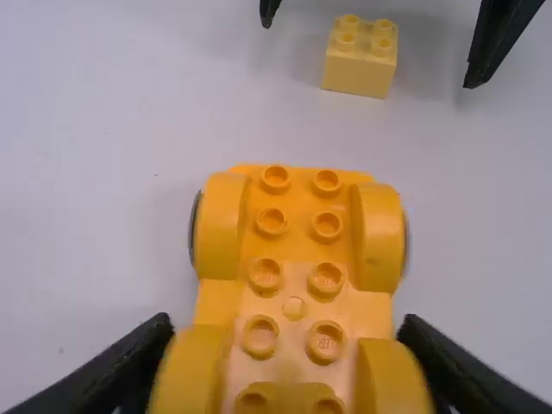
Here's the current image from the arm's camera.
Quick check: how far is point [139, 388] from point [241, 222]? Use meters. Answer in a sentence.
In the real scene, point [139, 388] and point [241, 222] are separated by 0.05 meters, point to point.
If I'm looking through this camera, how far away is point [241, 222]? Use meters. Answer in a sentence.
The z-distance from the camera to point [241, 222] is 0.09 meters.
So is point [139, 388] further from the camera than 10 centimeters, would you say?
no
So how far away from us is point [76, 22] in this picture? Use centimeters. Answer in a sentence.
The camera is separated from point [76, 22] by 19 centimeters.
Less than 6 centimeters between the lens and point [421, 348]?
no
